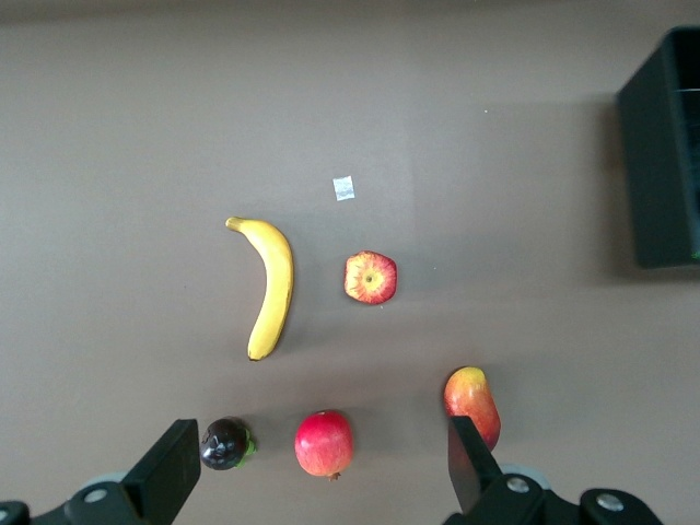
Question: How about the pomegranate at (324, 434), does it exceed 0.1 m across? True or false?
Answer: false

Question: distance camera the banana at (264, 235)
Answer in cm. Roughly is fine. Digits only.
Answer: 54

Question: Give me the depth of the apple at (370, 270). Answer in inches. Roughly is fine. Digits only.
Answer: 20

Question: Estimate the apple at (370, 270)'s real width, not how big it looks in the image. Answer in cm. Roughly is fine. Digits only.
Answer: 6

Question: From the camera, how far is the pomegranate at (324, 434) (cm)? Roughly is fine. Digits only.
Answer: 53

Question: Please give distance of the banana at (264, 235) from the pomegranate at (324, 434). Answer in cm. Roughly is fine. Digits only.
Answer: 26

